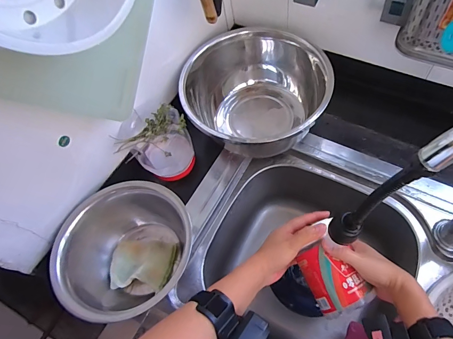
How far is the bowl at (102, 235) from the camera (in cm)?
50.0
